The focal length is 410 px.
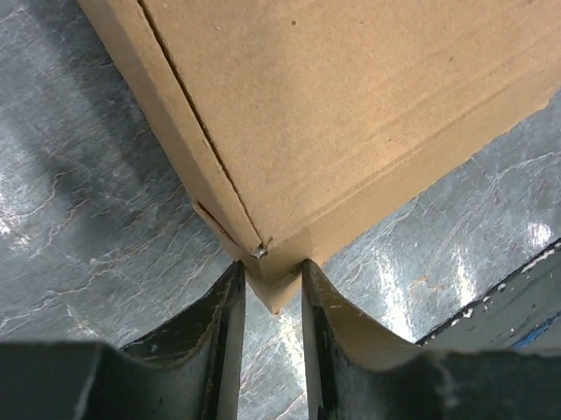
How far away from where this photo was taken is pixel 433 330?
24.3cm

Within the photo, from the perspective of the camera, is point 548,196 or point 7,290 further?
point 548,196

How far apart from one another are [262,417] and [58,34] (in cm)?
18.3

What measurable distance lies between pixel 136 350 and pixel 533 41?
169mm

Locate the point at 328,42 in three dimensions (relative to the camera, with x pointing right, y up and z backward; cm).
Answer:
(1.3, 4.5, -11.0)

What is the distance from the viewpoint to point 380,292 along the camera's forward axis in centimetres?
21.3

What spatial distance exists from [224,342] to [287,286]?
0.068 meters

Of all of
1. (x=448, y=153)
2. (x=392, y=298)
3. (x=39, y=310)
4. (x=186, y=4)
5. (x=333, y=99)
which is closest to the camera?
(x=186, y=4)

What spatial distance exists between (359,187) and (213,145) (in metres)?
0.054

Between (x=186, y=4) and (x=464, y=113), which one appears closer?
(x=186, y=4)

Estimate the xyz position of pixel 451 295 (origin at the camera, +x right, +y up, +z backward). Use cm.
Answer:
(10.3, -5.2, -24.2)

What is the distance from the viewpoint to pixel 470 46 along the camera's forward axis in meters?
0.136

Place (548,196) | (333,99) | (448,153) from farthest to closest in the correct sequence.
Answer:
(548,196)
(448,153)
(333,99)

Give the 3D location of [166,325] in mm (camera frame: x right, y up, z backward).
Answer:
(-25, -26, -89)

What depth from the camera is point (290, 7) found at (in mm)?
102

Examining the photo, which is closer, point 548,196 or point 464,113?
point 464,113

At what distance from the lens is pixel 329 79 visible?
0.372 ft

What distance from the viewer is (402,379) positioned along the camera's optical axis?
0.128 ft

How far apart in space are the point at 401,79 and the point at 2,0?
0.119 metres

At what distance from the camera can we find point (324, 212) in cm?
13.0

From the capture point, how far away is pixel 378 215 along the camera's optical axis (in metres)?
0.163

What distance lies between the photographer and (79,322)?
0.478 feet

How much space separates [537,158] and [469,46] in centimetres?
14.8
